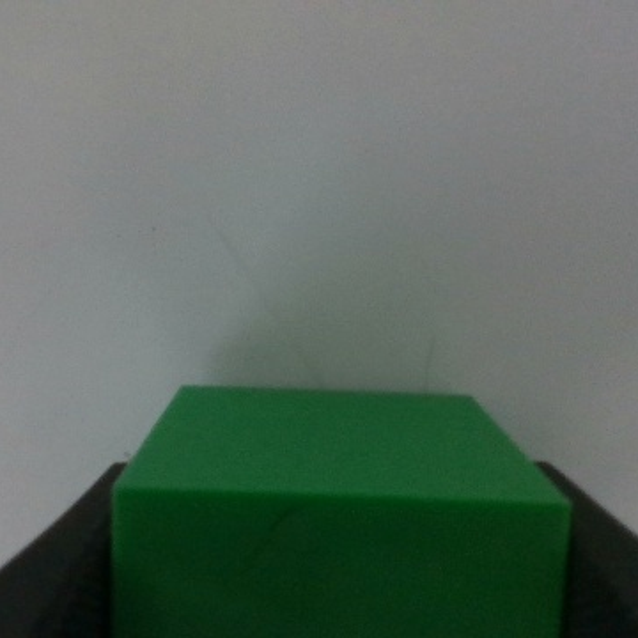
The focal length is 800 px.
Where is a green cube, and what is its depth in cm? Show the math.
Pixel: (334, 514)
Opposite edges: (114, 512), (569, 512)
Size in pixels = 569 - 114 = 455 px
True size ≈ 5.3 cm
Distance from the camera = focal length × true size / size in pixels = 800 × 5.3 / 455 = 9.3 cm
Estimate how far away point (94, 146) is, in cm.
13.9
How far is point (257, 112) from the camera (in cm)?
13.8
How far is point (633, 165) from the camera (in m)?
0.139
